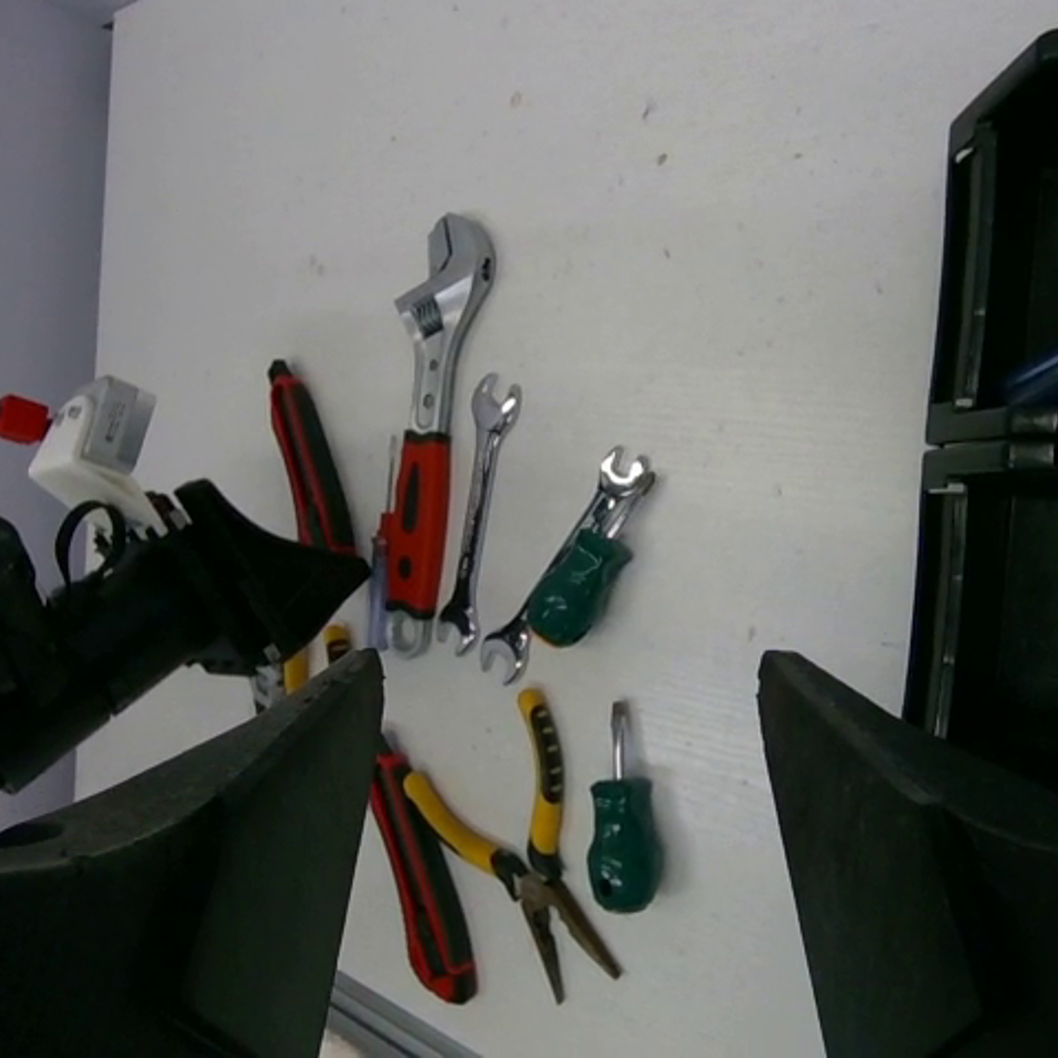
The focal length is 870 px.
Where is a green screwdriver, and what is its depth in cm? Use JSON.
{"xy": [627, 858], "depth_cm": 39.7}
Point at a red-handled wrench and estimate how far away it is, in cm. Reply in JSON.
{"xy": [437, 309], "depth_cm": 48.8}
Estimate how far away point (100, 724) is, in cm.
38.4
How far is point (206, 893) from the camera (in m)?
0.079
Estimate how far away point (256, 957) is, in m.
0.091
